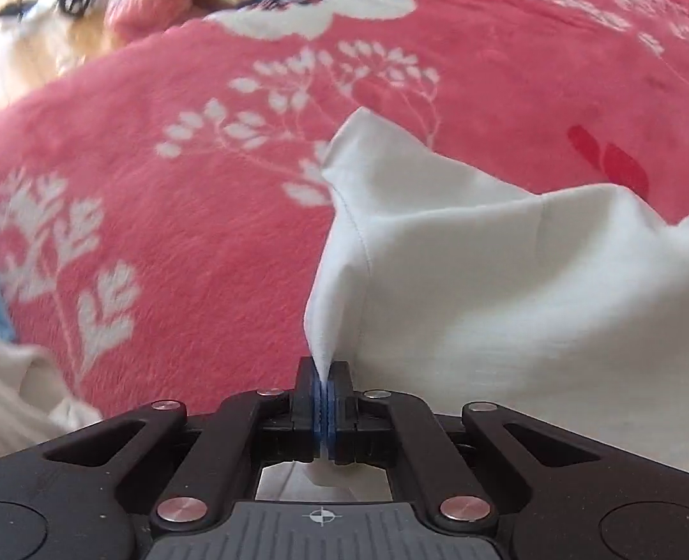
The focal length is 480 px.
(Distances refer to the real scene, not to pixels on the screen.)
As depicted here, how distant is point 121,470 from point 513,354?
12.6 cm

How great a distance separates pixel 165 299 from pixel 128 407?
0.166 ft

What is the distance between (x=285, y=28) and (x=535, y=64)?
206mm

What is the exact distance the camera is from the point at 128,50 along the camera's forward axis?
1.025ft

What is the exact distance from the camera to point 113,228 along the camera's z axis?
0.215 m

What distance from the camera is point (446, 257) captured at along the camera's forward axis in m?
0.159

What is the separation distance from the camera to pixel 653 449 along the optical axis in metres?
0.149

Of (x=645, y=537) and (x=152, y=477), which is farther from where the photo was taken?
(x=152, y=477)

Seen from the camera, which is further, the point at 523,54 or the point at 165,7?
the point at 165,7

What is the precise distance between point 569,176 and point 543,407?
0.177m

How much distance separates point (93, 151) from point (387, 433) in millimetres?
242

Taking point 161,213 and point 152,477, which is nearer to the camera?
point 152,477

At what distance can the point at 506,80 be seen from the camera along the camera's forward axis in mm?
322

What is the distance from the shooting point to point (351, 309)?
0.150m

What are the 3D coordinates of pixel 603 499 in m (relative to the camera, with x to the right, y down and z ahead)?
(0.039, 0.033, 0.058)

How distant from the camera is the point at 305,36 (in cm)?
32.8

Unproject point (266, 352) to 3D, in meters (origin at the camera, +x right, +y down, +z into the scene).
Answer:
(-0.031, 0.029, 0.188)

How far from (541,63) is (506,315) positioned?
291 mm

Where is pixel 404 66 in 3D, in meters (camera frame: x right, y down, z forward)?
(0.044, -0.152, 0.315)

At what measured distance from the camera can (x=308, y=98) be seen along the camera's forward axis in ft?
0.919

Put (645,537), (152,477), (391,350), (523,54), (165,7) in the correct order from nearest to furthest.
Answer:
(645,537)
(152,477)
(391,350)
(523,54)
(165,7)

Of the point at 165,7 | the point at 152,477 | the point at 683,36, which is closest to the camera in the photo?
the point at 152,477

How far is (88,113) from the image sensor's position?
0.867ft
